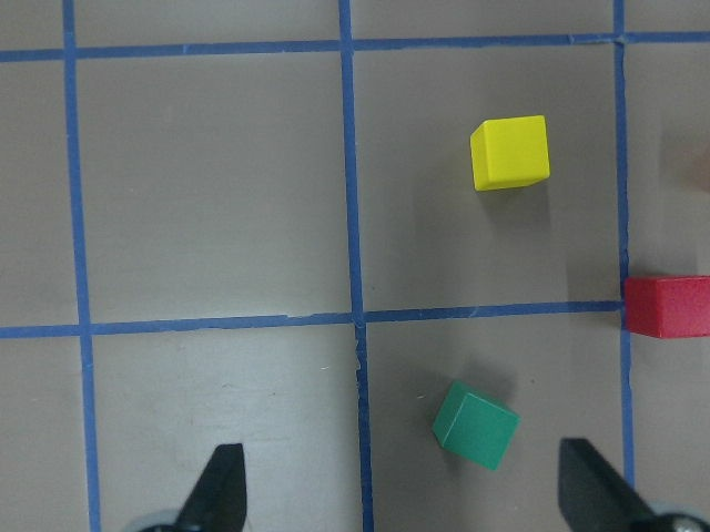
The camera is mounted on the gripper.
Prompt: Next, the distance between the spot at pixel column 14, row 64 and the spot at pixel column 538, row 92. (Unit: inches) Leave out the unit.
Response: 18.1

Prompt: The spot at pixel column 604, row 74 — depth (inches)? Leave out the unit.
Response: 18.1

Prompt: What distance is the spot at pixel column 190, row 304 from the camera at (inches)? Leave out the unit.
Response: 17.8

Prompt: So how far away from us is the spot at pixel column 46, row 207 in this picture (inches)? Leave out the unit.
Response: 17.6

